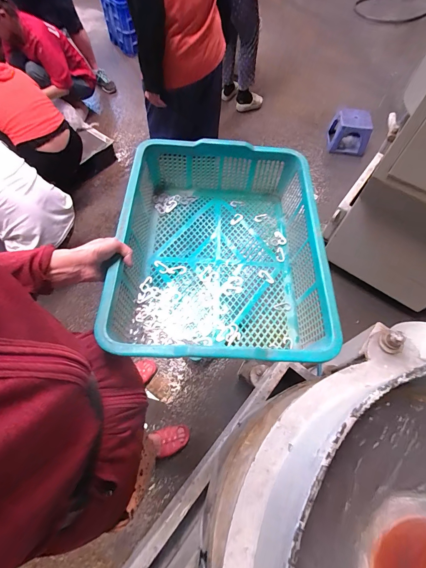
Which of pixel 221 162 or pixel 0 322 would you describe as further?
pixel 221 162

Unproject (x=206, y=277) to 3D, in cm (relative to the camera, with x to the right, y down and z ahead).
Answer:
(-1.3, -1.5, 61.7)

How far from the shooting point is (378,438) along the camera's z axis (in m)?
0.418

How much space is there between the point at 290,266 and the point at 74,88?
7.259ft

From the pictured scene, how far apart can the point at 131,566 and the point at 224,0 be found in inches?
97.61

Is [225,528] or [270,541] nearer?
[270,541]

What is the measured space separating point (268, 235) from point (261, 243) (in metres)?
0.031

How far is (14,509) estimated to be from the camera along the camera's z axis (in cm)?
20.5

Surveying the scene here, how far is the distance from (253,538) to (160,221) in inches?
22.86

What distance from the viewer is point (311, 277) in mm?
568

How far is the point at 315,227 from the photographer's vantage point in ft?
1.775

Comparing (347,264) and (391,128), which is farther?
(347,264)

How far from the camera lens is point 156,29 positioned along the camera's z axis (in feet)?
3.274

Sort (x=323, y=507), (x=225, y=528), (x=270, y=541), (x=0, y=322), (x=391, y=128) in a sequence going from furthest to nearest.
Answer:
(x=391, y=128)
(x=225, y=528)
(x=323, y=507)
(x=270, y=541)
(x=0, y=322)

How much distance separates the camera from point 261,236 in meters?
0.682

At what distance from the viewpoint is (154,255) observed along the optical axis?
2.103 ft

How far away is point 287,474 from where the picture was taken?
35.3 cm

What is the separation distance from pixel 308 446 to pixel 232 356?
14.4 cm

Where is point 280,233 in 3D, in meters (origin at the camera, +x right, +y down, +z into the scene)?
(0.160, -0.120, 0.685)

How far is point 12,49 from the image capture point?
1912 millimetres

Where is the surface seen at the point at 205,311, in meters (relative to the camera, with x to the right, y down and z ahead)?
(-0.015, 0.055, 0.588)

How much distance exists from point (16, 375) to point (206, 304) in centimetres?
39.6

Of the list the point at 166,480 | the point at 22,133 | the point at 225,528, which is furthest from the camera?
the point at 22,133
